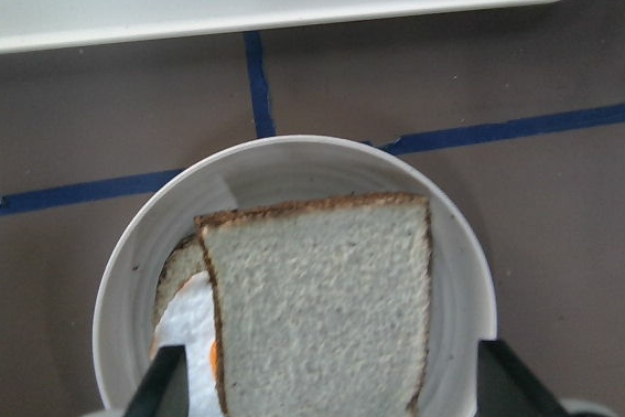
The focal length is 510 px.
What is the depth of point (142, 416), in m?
0.111
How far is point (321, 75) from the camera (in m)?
0.265
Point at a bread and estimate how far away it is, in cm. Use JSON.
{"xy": [322, 281], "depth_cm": 23.3}
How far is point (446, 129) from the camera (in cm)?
27.0
